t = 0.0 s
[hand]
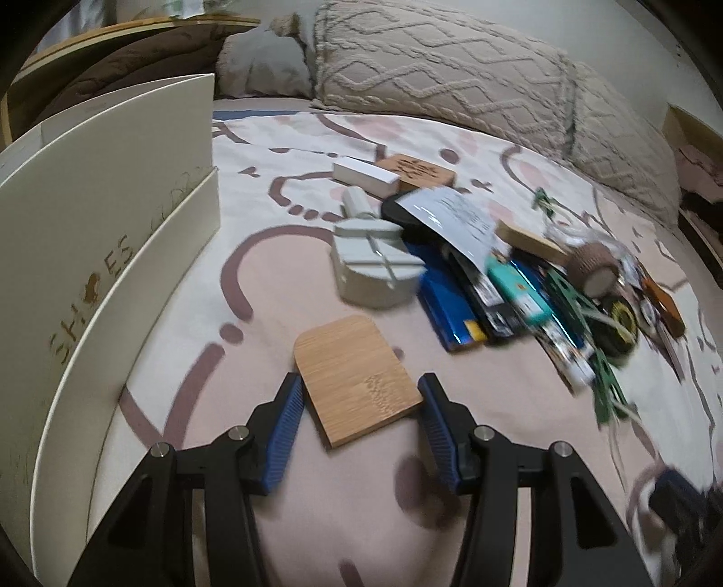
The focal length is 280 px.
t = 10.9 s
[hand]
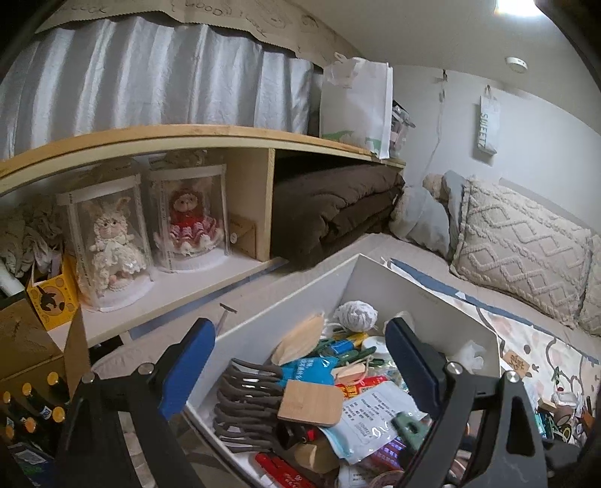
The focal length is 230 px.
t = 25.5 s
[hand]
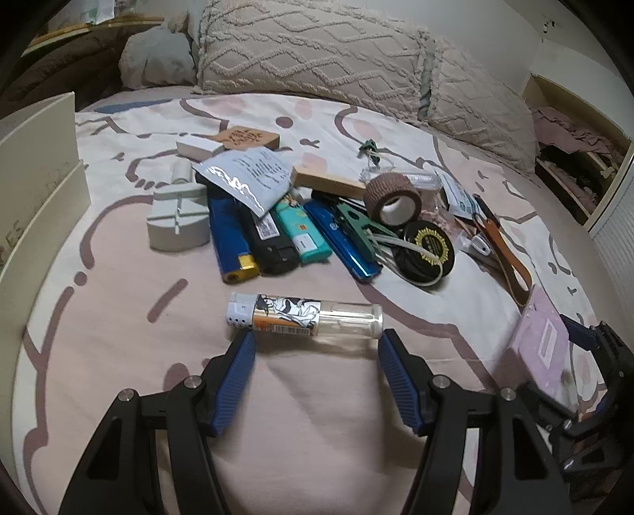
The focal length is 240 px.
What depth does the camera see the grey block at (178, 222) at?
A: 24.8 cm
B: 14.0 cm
B
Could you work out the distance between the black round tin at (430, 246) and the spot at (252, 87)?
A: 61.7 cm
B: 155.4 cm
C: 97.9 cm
A
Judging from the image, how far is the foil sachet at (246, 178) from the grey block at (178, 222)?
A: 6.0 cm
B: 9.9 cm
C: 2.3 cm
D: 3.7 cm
A
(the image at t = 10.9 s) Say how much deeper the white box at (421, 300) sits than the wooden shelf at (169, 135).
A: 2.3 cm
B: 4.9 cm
B
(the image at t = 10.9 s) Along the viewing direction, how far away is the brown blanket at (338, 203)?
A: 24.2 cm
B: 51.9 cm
B
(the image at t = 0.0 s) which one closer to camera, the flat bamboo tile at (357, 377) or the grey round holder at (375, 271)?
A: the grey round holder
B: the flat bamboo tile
B
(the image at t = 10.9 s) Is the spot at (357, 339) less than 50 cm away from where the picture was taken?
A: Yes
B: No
A
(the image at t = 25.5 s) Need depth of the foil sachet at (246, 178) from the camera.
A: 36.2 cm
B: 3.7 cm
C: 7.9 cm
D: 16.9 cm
D
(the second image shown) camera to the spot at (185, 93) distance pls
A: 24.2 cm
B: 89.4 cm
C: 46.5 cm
C
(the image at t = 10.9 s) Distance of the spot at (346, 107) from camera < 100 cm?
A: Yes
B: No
A
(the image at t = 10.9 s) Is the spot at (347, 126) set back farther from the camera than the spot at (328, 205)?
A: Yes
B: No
A
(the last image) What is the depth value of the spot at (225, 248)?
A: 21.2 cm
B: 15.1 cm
B
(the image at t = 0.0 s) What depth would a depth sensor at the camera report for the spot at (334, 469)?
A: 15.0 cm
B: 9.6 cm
B
